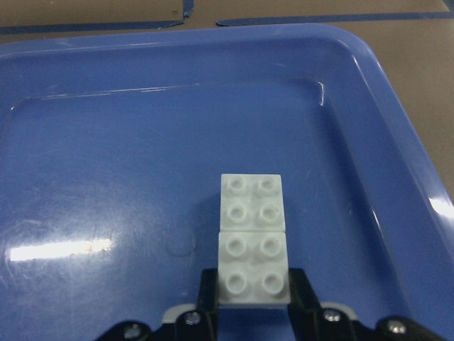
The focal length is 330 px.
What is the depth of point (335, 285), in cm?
16.5
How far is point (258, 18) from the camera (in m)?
0.286
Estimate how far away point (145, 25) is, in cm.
27.7
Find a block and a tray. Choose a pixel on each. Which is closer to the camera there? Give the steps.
Block: at (251, 197), depth ≈ 16.8 cm
Tray: at (123, 128), depth ≈ 21.6 cm
Comparison: 16.8 < 21.6
Answer: block
